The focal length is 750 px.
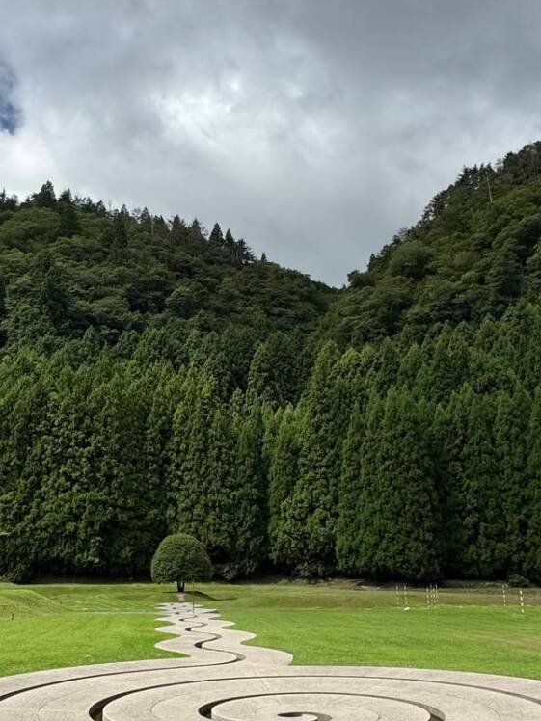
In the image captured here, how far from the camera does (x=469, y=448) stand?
53.3 metres

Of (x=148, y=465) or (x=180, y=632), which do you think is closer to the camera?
(x=180, y=632)

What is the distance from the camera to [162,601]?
36.6 metres

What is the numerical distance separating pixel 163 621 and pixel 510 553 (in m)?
30.2

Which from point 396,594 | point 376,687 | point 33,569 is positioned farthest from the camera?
point 33,569

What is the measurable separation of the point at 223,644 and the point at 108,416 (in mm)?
39133

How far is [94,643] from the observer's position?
18181 millimetres

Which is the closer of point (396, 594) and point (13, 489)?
point (396, 594)

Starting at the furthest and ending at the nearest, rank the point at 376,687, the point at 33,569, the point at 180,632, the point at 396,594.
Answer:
the point at 33,569
the point at 396,594
the point at 180,632
the point at 376,687

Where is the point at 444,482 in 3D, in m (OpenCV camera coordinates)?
(12.05, 8.55, 52.64)

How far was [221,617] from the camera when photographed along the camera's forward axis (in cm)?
2932

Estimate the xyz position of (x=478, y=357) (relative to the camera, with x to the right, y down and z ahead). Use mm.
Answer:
(18184, -226, 66580)

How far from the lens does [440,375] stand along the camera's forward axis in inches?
2603

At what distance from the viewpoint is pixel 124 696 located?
11.6 m

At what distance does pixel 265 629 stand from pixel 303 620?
4330 millimetres

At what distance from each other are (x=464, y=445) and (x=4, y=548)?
1297 inches

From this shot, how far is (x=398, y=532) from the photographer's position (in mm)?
49610

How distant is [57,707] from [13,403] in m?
49.6

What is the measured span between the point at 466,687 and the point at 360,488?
40.4 m

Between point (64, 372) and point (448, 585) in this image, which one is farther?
point (64, 372)

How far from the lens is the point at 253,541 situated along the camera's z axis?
54.5 metres

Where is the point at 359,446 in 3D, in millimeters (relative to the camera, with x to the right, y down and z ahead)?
(6340, 6265, 54116)

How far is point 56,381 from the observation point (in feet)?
197
